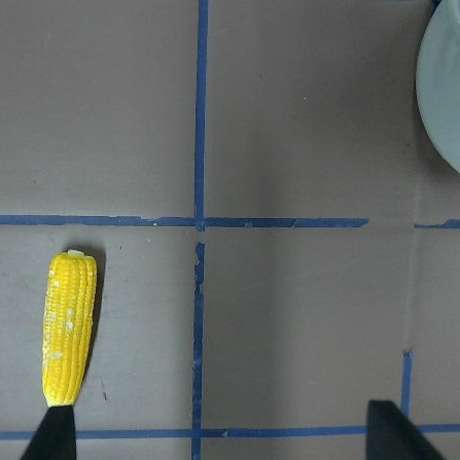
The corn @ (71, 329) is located 33cm from the end effector's fingertips.
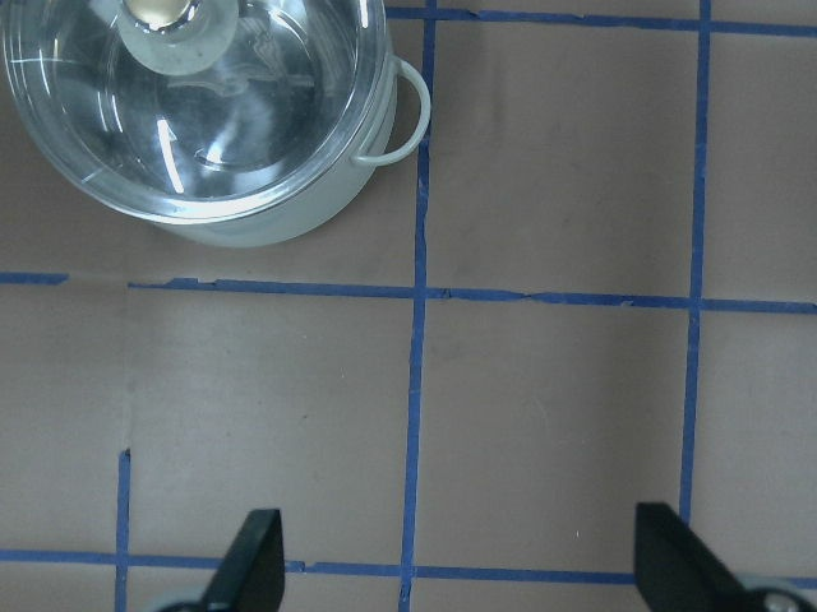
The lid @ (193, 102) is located 40cm from the end effector's fingertips.
